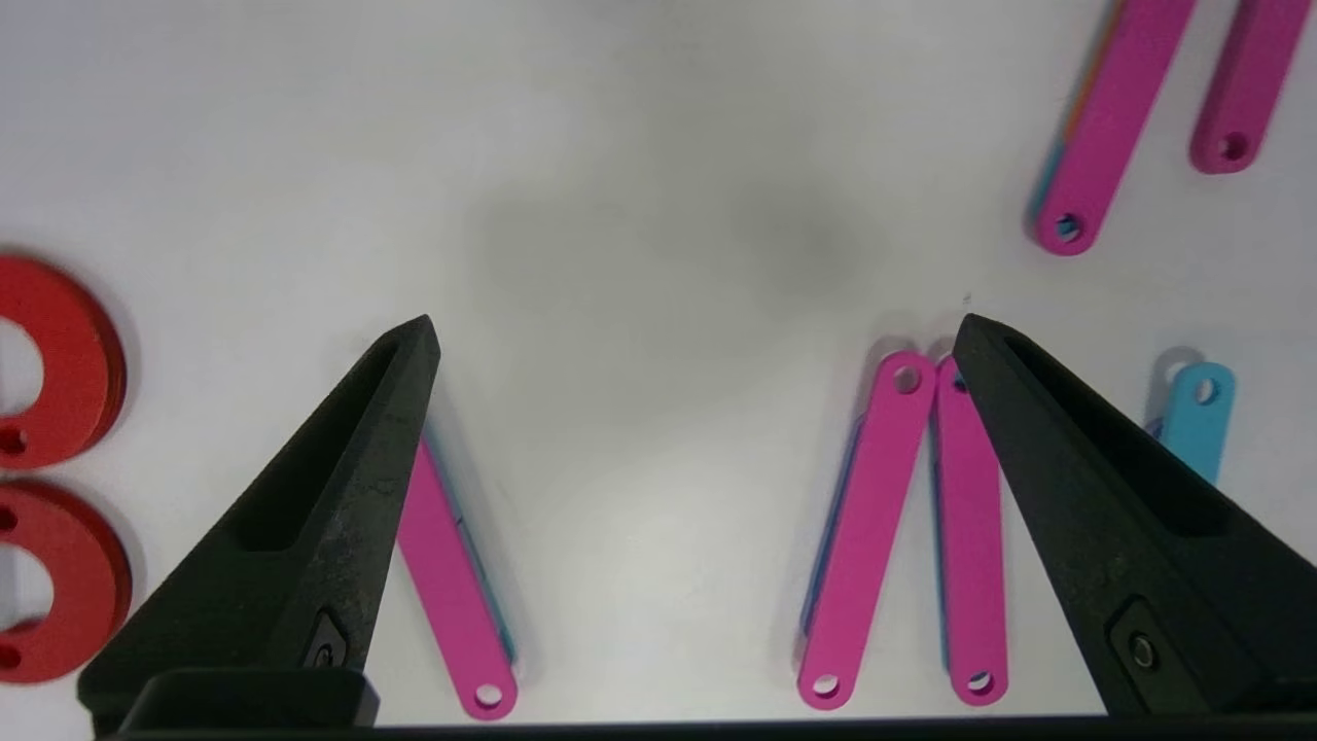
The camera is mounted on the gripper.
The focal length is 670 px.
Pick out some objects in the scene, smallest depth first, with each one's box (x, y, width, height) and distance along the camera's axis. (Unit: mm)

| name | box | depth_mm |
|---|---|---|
| magenta plastic strip | [1034, 0, 161, 255] | 205 |
| magenta plastic strip | [1190, 0, 121, 174] | 209 |
| red plastic ring | [0, 255, 126, 214] | 212 |
| magenta plastic strip | [797, 352, 139, 358] | 219 |
| red plastic ring | [0, 481, 132, 203] | 221 |
| light blue plastic strip | [1159, 362, 77, 122] | 223 |
| magenta plastic strip | [935, 358, 73, 348] | 223 |
| magenta plastic strip | [397, 440, 121, 280] | 225 |

